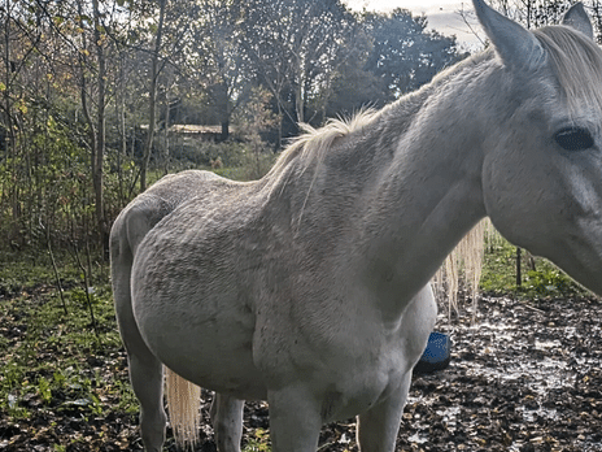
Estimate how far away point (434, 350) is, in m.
4.664
